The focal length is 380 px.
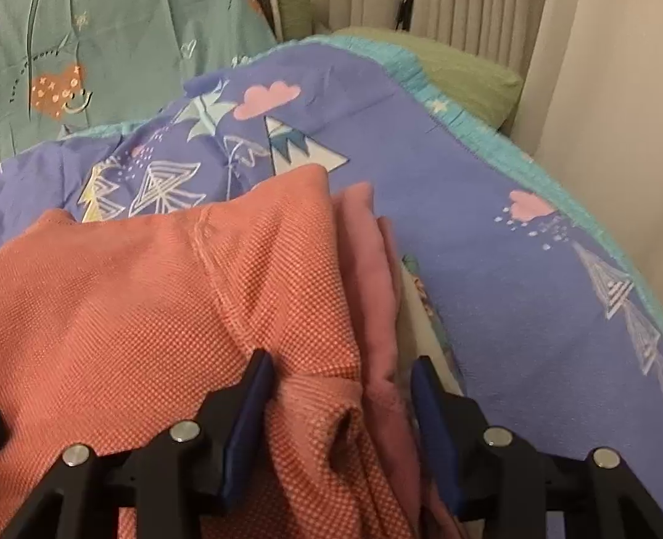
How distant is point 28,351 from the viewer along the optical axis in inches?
4.43

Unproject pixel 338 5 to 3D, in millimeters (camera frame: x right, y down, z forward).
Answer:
(16, -798, 943)

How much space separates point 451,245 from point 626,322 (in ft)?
0.535

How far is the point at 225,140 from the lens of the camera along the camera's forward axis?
0.401 metres

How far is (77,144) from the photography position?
49.2 cm

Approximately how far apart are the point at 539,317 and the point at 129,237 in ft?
0.841

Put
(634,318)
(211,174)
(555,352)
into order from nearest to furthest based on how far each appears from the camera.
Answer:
1. (555,352)
2. (634,318)
3. (211,174)

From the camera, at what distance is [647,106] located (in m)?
0.357

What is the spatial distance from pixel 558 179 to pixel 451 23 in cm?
41.3

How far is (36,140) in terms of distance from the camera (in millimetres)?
626

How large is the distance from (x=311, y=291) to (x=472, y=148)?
367 mm

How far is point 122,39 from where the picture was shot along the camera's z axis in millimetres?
668

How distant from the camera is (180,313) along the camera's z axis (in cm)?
11.9

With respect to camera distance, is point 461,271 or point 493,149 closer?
point 461,271

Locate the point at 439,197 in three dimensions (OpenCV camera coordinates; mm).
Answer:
(101, -67, 339)

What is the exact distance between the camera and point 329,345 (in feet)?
0.319

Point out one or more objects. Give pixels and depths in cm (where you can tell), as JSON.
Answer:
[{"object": "green patterned sheet", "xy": [1, 61]}, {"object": "coral garment", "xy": [124, 308], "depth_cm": 12.3}, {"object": "green pillow", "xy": [464, 74], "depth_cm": 47.9}]

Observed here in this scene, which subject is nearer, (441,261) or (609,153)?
(441,261)
